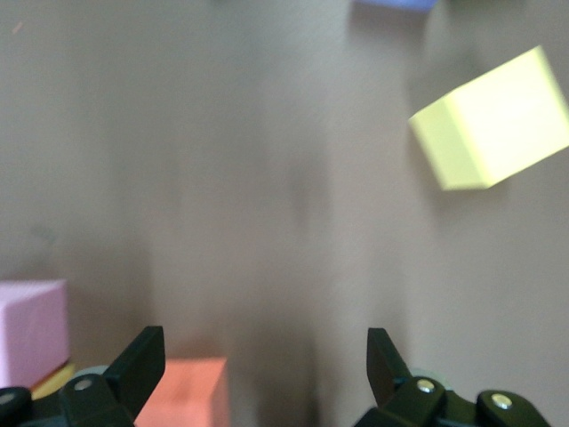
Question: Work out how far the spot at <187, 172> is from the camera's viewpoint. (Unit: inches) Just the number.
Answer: 10.5

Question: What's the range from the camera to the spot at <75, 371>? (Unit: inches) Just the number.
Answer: 10.7

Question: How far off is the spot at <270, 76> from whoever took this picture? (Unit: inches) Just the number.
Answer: 10.4

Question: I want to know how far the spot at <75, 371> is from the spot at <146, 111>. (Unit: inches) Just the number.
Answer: 8.4

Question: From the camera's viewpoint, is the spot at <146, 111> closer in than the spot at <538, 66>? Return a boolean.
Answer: false

